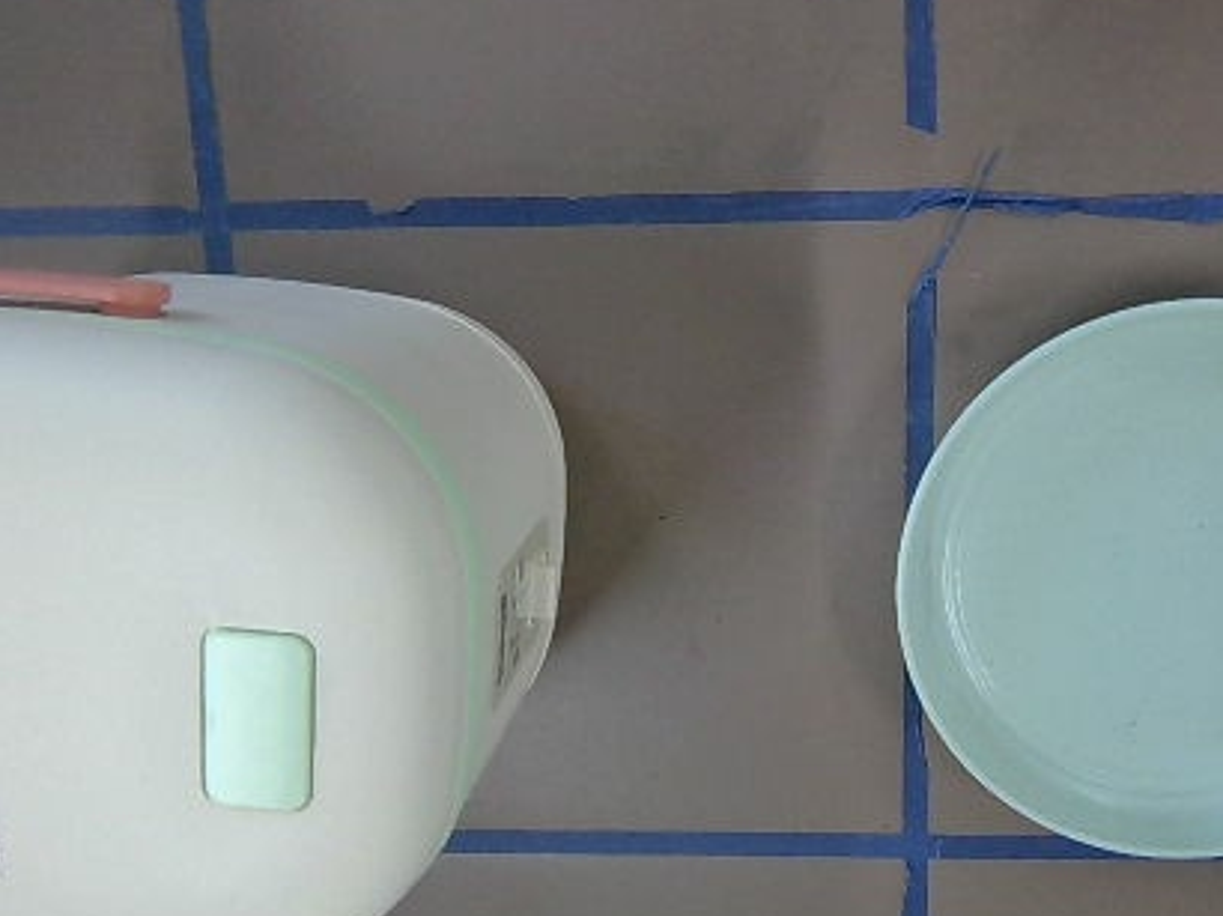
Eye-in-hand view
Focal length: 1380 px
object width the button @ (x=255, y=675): 0.025m.
